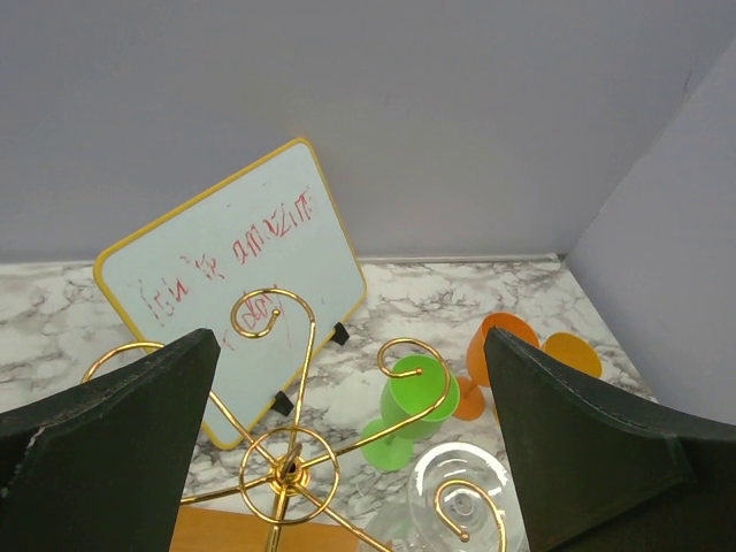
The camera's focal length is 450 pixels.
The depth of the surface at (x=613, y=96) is 28.5 in.
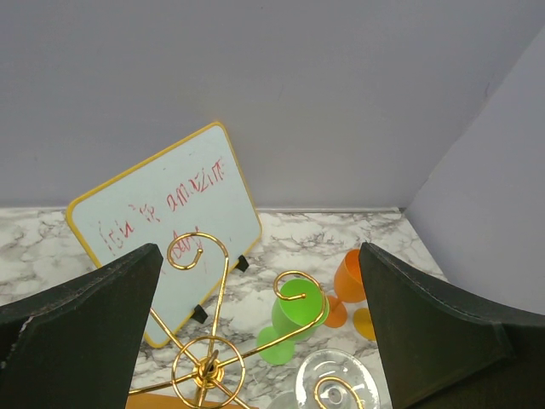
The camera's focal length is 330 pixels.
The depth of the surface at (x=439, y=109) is 31.5 in.
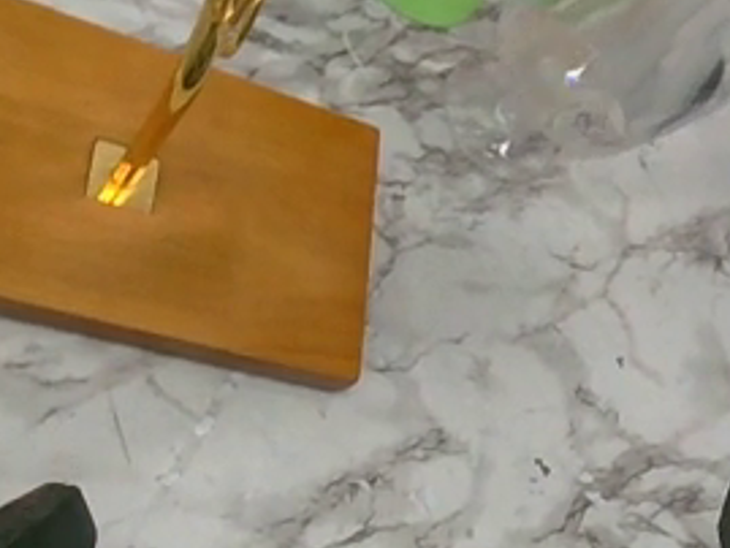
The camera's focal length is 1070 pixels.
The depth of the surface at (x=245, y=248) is 17.0 in.
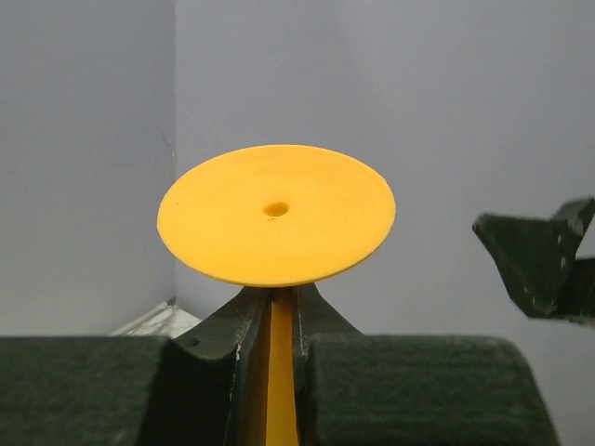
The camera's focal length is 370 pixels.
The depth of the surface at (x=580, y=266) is 9.3 in.
